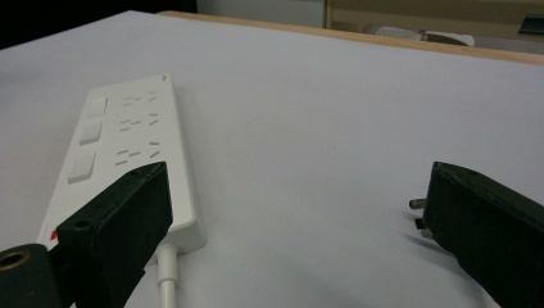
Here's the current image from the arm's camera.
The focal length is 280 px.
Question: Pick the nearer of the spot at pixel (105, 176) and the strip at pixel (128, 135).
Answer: the spot at pixel (105, 176)

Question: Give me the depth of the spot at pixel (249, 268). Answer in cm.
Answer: approximately 15.4 centimetres

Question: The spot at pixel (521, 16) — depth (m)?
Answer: approximately 1.096 metres

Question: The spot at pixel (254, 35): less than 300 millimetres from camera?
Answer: no

